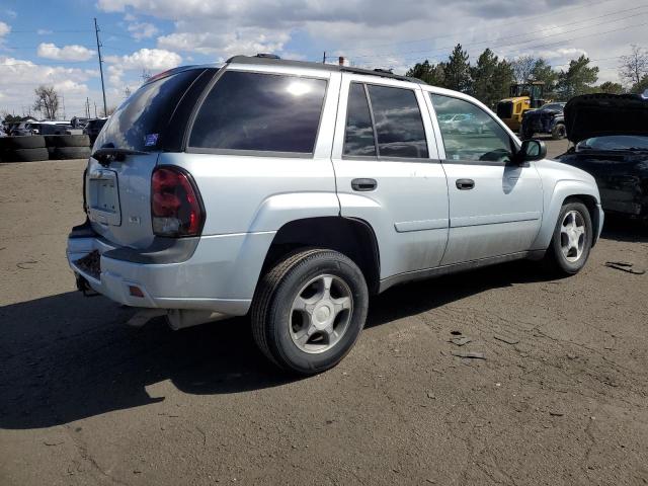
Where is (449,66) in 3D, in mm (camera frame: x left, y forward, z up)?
(-16562, 72312, 23401)

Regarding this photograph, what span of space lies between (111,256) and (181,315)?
0.52m

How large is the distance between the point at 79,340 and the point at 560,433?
3.34 meters

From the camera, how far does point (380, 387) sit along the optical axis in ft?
10.9

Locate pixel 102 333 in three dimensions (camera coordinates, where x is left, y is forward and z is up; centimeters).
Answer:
(173, 426, -71)

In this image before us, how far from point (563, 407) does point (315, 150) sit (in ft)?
6.89

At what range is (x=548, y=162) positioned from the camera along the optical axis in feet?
17.4

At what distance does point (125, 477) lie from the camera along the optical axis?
8.29 feet

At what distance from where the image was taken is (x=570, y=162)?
27.5 ft

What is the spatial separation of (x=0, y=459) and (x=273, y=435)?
133cm

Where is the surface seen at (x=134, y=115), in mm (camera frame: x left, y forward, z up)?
(1204, 3463, 806)

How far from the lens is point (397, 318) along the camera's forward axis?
4496mm

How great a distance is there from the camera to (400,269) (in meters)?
3.98

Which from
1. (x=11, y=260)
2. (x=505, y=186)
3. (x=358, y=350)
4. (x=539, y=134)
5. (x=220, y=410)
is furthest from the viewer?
(x=539, y=134)

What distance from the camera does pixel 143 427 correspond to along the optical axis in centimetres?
294

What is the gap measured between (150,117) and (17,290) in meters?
3.19

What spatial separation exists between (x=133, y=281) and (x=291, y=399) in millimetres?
1128

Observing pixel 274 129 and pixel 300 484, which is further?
pixel 274 129

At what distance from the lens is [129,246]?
319cm

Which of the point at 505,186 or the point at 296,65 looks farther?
the point at 505,186

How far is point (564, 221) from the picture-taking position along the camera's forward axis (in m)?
5.45

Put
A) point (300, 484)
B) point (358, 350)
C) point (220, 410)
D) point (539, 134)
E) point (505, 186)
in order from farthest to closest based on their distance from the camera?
point (539, 134)
point (505, 186)
point (358, 350)
point (220, 410)
point (300, 484)

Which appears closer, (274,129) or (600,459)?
(600,459)
